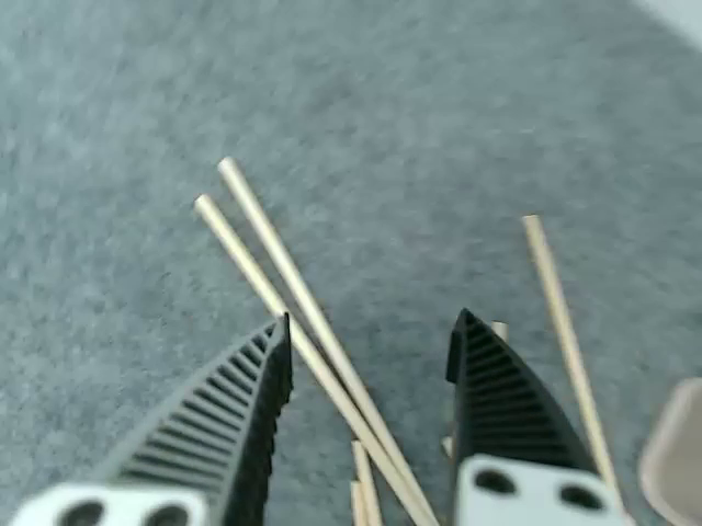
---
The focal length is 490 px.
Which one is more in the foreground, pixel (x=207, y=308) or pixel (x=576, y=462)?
pixel (x=576, y=462)
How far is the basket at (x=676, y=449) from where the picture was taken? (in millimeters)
227
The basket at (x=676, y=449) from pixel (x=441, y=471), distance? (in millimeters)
109
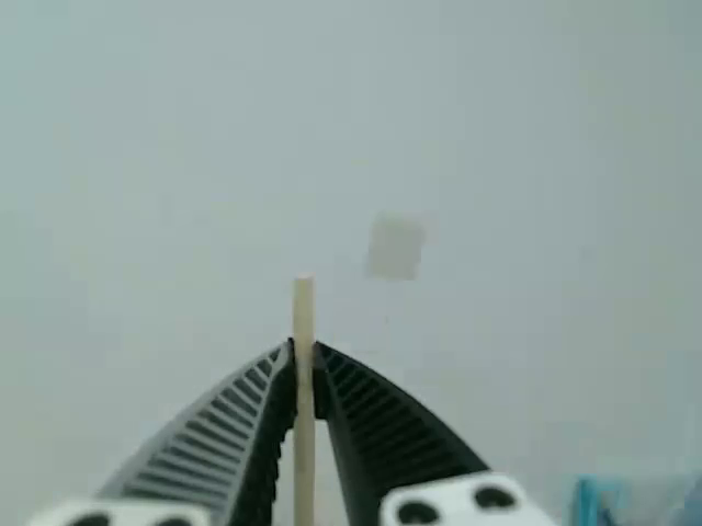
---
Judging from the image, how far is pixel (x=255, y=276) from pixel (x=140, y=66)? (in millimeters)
196
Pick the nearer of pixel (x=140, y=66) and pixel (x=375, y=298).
pixel (x=140, y=66)
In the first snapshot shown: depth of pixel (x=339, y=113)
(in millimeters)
254
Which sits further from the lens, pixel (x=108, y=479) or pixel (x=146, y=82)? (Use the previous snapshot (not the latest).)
pixel (x=146, y=82)
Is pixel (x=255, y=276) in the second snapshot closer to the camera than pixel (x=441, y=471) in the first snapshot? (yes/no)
No
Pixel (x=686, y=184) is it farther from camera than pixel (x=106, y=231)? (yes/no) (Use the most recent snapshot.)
Yes
